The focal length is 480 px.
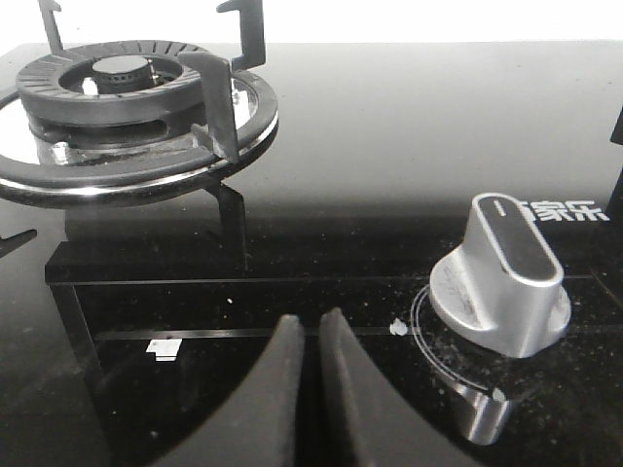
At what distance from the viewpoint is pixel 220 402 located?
13.9cm

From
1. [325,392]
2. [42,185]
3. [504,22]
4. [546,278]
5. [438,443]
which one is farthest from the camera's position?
[504,22]

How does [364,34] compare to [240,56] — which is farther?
[364,34]

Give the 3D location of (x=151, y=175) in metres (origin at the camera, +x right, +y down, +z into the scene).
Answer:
(-0.079, -0.019, 0.236)

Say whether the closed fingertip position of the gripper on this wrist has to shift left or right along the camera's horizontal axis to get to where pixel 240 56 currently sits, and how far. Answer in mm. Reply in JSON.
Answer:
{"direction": "left", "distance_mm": 50}

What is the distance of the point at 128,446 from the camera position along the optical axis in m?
0.128

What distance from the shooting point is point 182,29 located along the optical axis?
20.90 inches

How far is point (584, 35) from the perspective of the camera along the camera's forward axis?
56.4 centimetres

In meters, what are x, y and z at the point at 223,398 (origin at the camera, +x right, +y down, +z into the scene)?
(-0.026, 0.053, 0.140)

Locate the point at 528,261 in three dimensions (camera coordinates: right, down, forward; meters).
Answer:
(0.059, 0.013, 0.131)

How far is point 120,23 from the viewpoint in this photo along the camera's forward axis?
1.752 ft

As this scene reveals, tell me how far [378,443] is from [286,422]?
1.3 cm

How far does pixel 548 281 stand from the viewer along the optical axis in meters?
0.126

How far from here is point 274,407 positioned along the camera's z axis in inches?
2.90

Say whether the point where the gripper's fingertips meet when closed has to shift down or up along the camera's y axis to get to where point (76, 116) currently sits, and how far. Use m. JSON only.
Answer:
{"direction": "up", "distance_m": 0.084}

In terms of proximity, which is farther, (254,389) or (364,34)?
(364,34)

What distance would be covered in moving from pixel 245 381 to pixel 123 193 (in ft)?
0.580

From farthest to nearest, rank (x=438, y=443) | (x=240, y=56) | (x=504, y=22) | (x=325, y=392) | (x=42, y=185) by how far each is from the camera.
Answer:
(x=504, y=22) → (x=240, y=56) → (x=42, y=185) → (x=325, y=392) → (x=438, y=443)

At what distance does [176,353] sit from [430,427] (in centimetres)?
10.5

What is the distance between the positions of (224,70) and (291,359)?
14.9 centimetres

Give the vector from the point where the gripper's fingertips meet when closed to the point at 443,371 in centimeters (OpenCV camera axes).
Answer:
(4.1, 1.5, 3.1)

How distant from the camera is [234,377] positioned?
0.146 metres

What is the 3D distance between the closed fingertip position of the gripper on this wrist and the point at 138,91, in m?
0.196

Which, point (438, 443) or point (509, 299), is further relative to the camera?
point (509, 299)

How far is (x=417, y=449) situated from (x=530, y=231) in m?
0.095

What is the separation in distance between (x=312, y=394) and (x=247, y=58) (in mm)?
283

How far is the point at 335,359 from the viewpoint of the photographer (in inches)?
3.57
